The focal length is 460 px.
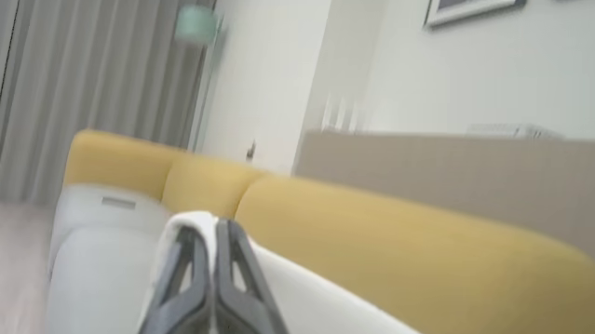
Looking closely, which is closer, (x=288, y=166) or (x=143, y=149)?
(x=288, y=166)

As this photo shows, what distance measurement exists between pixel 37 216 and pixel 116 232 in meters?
1.917

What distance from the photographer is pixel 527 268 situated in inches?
31.06

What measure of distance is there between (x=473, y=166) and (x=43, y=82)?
3129 mm

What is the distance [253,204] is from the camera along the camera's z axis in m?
1.619

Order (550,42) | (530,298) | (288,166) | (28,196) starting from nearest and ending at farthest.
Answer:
(530,298)
(550,42)
(288,166)
(28,196)

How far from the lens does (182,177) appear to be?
2.478 m

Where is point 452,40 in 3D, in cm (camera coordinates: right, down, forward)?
(54.7, -45.6, 180.5)

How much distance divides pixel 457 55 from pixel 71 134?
279.9 centimetres

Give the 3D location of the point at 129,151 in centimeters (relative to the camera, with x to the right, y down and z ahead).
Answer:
(-103.6, -10.3, 271.3)

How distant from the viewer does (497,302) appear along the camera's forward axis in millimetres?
774

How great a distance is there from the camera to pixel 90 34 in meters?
3.359

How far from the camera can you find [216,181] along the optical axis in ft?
6.426

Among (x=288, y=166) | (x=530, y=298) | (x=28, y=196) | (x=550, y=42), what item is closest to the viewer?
(x=530, y=298)

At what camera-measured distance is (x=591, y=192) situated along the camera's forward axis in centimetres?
100.2

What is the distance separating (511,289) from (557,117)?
0.792 m

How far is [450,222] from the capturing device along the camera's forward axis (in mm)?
947

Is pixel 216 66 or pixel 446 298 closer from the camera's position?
pixel 446 298

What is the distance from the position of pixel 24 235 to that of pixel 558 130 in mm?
2452

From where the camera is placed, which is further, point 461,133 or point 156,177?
point 156,177

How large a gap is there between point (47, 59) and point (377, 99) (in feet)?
8.310

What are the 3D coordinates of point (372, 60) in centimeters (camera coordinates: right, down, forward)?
(33.0, -48.5, 220.5)

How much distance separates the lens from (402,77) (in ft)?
6.585
